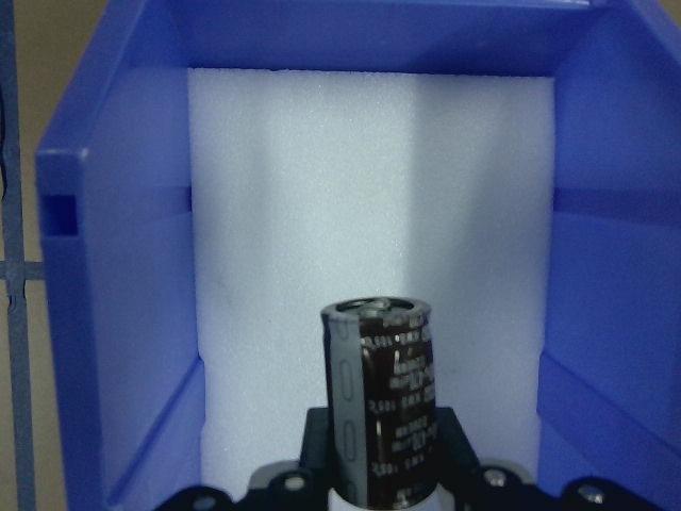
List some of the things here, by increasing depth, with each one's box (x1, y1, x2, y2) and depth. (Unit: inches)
- blue plastic bin: [37, 0, 681, 511]; 5.8 in
- white foam sheet: [188, 69, 554, 498]; 9.6 in

